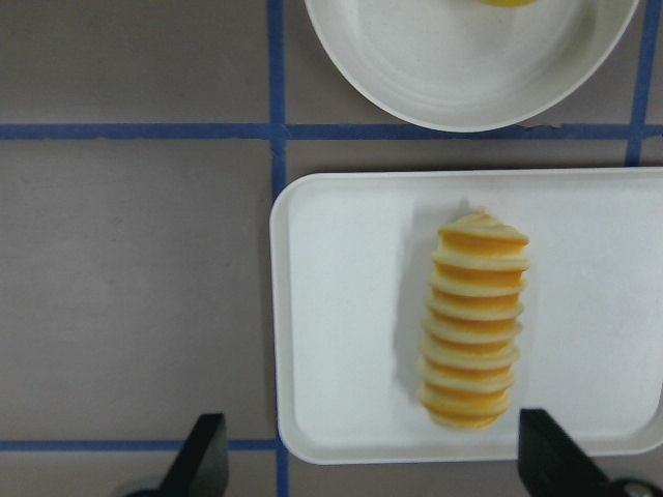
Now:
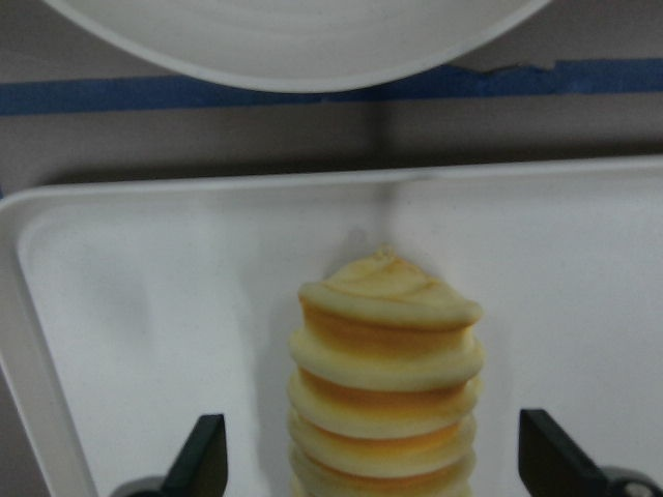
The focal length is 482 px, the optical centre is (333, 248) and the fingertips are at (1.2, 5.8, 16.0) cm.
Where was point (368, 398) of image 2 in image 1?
[478, 275]
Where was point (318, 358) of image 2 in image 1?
[453, 257]
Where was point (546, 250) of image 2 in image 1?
[557, 215]
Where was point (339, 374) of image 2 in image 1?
[464, 263]
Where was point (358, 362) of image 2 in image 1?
[474, 257]
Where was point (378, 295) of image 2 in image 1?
[483, 226]
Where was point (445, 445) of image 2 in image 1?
[511, 307]
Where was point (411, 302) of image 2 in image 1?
[499, 229]
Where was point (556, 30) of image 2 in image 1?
[562, 110]
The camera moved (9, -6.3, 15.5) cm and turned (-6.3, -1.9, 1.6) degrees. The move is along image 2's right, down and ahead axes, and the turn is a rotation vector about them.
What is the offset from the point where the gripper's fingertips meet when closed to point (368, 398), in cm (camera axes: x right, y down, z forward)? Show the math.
Match in image 1: (478, 275)
Lens distortion: small
Corrected for the turn = (478, 275) rotated by (6.3, 1.9, -1.6) degrees = (496, 218)
Disparity in y = 218 − 398 = -180 px
Pixels from centre = 218 − 248 = -30 px
Depth = (focal length × move down − pixels from centre × move ahead) ÷ disparity = (482 × (-6.3) − (-30) × 15.5) ÷ (-180) = (-3036.6 − (-465)) ÷ (-180) = -2571.6 ÷ (-180) = 14.3 cm
Right of the camera = (x − centre x) × depth ÷ focal length = (368 − 333) × 14.3 ÷ 482 = 1.0 cm
Down from the camera = (y − centre y) × depth ÷ focal length = (398 − 248) × 14.3 ÷ 482 = 4.5 cm
From the fingertips = (right, down, depth) − fingertips = (1.0, 4.5, 14.3) − (1.2, 5.8, 16.0) = (-0.2, -1.3, -1.7) cm
Would the fingertips close on that exact spot? maybe
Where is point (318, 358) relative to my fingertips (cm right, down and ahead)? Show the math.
Match in image 1: (453, 257)
Lens distortion: small
Corrected for the turn = (453, 257) rotated by (6.3, 1.9, -1.6) degrees = (470, 200)
Disparity in y = 200 − 358 = -158 px
Pixels from centre = 200 − 248 = -48 px
Depth = (focal length × move down − pixels from centre × move ahead) ÷ disparity = (482 × (-6.3) − (-48) × 15.5) ÷ (-158) = (-3036.6 − (-744)) ÷ (-158) = -2292.6 ÷ (-158) = 14.5 cm
Right of the camera = (x − centre x) × depth ÷ focal length = (318 − 333) × 14.5 ÷ 482 = -0.5 cm
Down from the camera = (y − centre y) × depth ÷ focal length = (358 − 248) × 14.5 ÷ 482 = 3.3 cm
From the fingertips = (right, down, depth) − fingertips = (-0.5, 3.3, 14.5) − (1.2, 5.8, 16.0) = (-1.7, -2.5, -1.5) cm
Would the fingertips close on that exact spot? no
